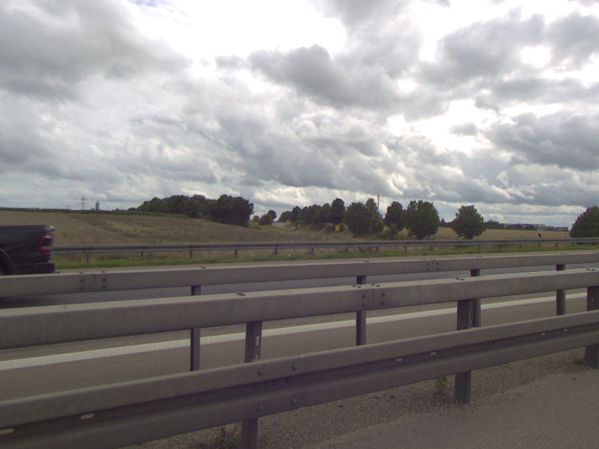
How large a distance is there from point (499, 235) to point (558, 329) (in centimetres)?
2710

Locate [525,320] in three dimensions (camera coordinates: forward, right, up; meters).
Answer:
(6.90, 3.33, -1.36)

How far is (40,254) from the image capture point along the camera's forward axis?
8.61 meters

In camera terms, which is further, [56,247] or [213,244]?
[213,244]

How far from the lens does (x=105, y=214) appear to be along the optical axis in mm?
9210

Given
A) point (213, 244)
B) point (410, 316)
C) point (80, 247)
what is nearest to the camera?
point (410, 316)

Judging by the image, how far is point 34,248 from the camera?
8435 mm

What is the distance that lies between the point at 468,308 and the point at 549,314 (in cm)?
185

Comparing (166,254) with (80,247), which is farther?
(166,254)

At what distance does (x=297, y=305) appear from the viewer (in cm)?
305

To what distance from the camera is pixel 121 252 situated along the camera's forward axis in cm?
959

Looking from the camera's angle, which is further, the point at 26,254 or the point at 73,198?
the point at 73,198

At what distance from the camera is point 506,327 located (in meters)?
6.58

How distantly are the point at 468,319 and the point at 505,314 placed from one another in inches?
43.9

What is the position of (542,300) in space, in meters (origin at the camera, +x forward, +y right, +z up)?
(8.71, 4.53, -1.36)

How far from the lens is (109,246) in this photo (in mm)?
9479

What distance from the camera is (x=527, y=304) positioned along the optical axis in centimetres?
829

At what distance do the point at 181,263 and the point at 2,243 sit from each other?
18.5 feet

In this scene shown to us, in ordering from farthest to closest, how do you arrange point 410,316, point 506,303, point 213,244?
point 213,244, point 506,303, point 410,316

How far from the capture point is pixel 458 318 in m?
6.99

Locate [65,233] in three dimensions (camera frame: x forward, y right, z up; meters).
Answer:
(8.84, -4.45, -0.17)

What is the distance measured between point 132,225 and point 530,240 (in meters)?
29.0

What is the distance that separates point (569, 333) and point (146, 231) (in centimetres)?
788
